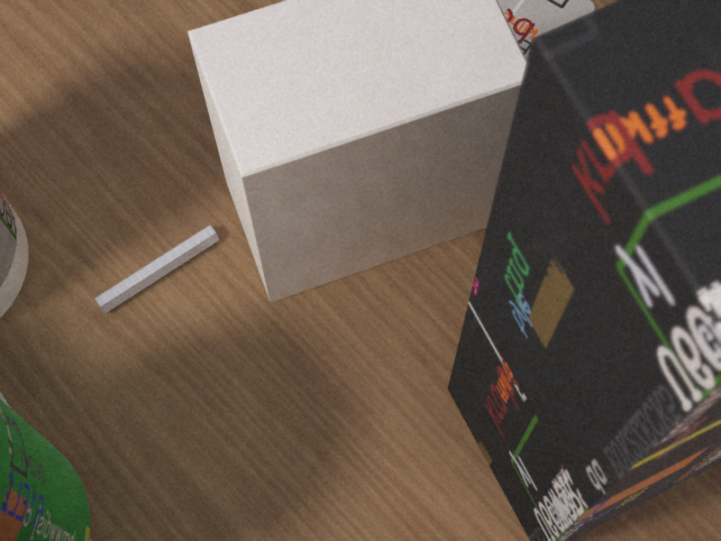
(1) The box at (358, 127) is how far from the camera?
Options: 313 millimetres | 145 millimetres
Solution: 313 millimetres
(2) The spot at (26, 316) is how far from the camera?
Options: 133 millimetres | 400 millimetres | 77 millimetres | 231 millimetres
Solution: 400 millimetres
(3) The spot at (550, 28) is how far from the camera?
Options: 440 millimetres | 262 millimetres
Solution: 440 millimetres
